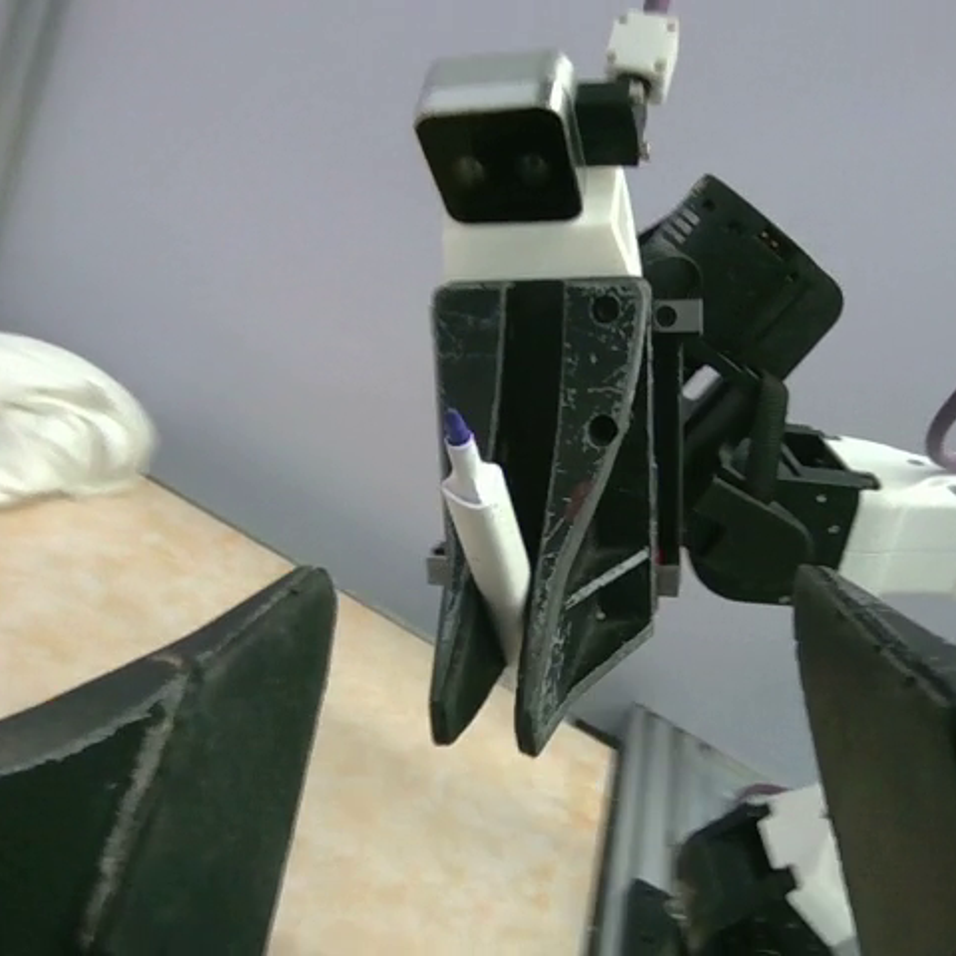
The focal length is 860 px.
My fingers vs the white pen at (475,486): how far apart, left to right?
1.7 centimeters to the left

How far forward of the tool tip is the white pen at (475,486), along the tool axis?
2.7 centimeters

